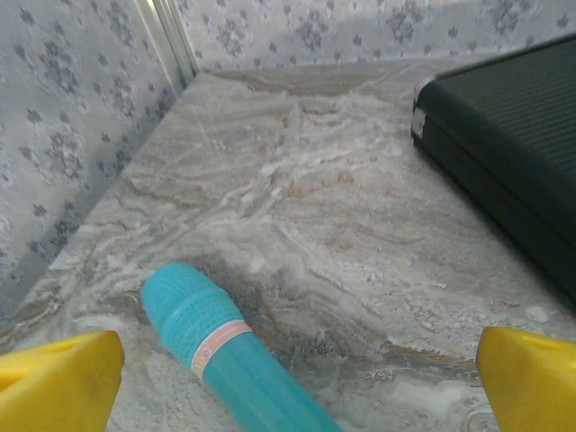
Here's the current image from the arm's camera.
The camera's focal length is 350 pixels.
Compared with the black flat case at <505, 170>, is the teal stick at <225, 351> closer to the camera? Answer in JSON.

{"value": true}

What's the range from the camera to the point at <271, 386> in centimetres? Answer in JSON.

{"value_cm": 16.8}

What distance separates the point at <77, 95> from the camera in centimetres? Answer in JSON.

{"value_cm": 36.9}

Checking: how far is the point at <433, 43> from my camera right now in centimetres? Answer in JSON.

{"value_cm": 44.0}

